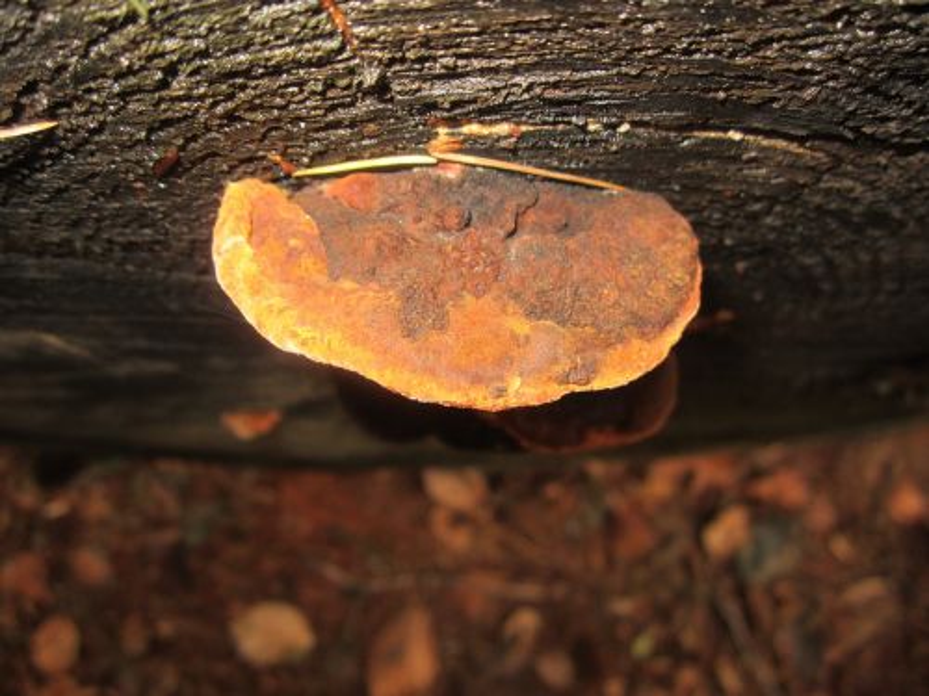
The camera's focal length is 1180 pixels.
- What is the maximum extent of the mushroom near 463,279 (cm)?
- around 7.5cm
